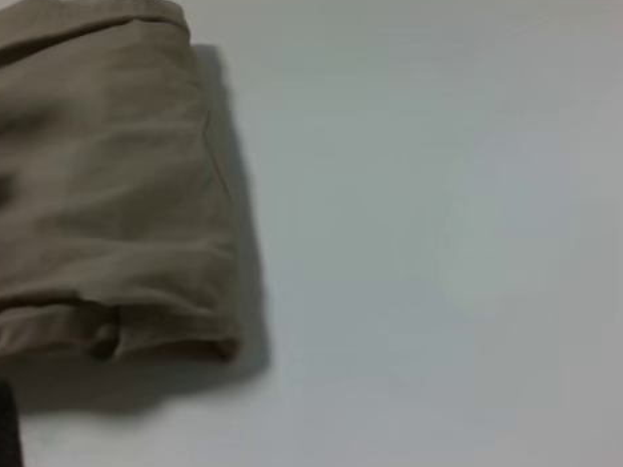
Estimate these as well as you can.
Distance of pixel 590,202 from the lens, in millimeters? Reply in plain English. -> From the viewpoint of this photo, pixel 590,202 is 475 mm away.
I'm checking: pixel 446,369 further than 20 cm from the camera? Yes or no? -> Yes.
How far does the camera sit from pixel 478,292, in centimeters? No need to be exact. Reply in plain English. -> The camera is separated from pixel 478,292 by 44 cm.
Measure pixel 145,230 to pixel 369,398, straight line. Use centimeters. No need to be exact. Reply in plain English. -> The straight-line distance between pixel 145,230 and pixel 369,398 is 14 cm.
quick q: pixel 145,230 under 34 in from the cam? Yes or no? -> Yes.
